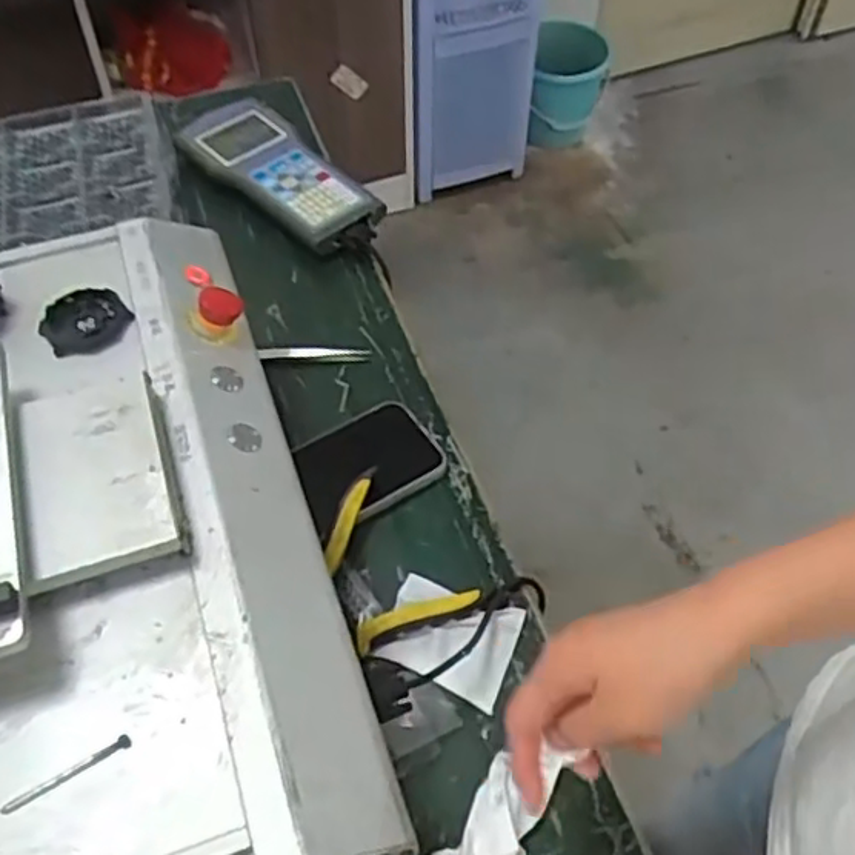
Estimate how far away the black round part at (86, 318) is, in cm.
56.5
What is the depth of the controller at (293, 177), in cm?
86.9
